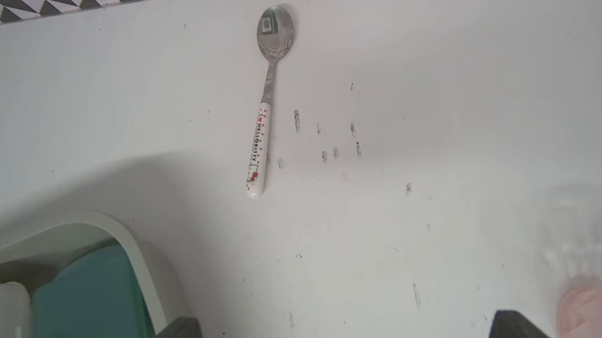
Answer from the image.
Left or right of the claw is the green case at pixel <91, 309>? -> Left
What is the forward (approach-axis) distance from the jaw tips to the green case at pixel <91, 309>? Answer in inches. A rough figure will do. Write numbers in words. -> Three inches
